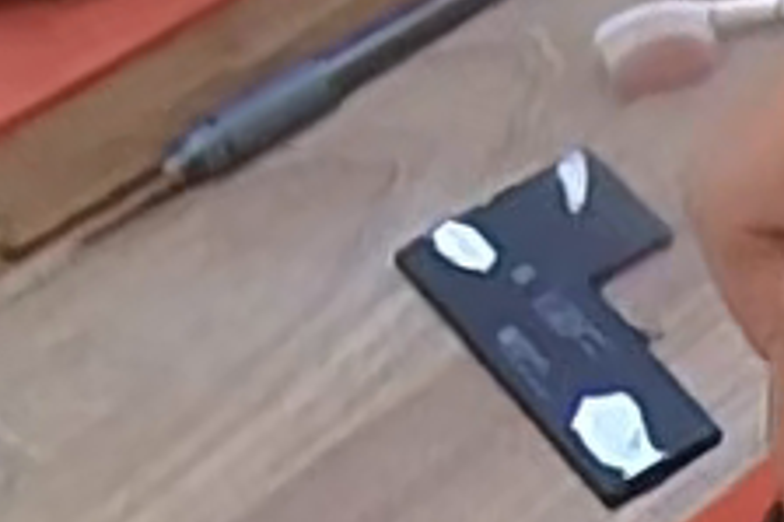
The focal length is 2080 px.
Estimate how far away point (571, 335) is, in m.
0.49
